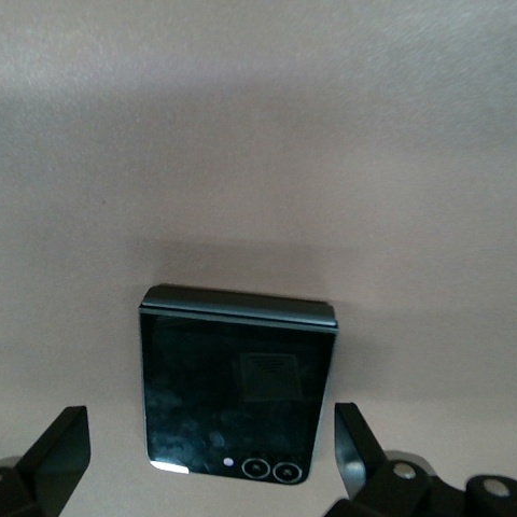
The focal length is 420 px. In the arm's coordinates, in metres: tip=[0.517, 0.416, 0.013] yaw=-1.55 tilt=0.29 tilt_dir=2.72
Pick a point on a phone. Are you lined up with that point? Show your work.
Phone: pixel (237, 383)
Going straight down, the gripper lands at: (212, 411)
Offset right in the image ≈ 0.010 m
Offset up in the image ≈ 0.015 m
Image right, in the arm's axes = (cos(yaw), sin(yaw)) = (cos(-1.55), sin(-1.55)) = (0.021, -1.000)
Image up, in the arm's axes = (-sin(yaw), cos(yaw)) = (1.000, 0.021)
Move = offset right · image right + offset up · image up = 0.010 · (0.021, -1.000) + 0.015 · (1.000, 0.021) = (0.015, -0.010) m
New position = tip + move = (0.517, 0.416) + (0.015, -0.010) = (0.532, 0.406) m
Distance to move = √(0.015² + (-0.010)²) = 0.018 m
Lined up (within 0.02 m)? 0.018 < 0.02, so yes
